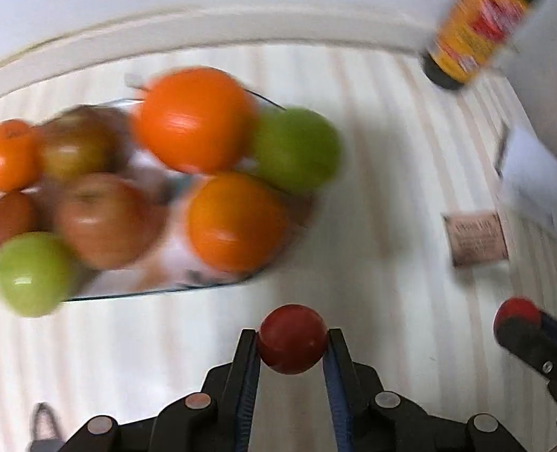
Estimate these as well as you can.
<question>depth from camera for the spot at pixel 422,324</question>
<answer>24 cm</answer>
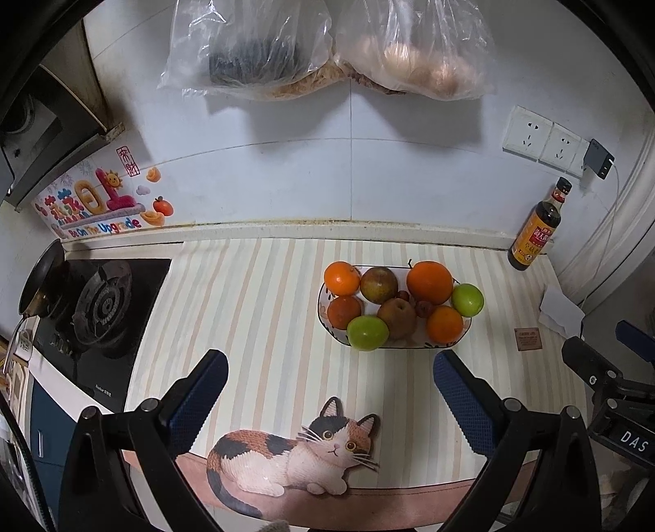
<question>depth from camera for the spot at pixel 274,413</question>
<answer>34 cm</answer>
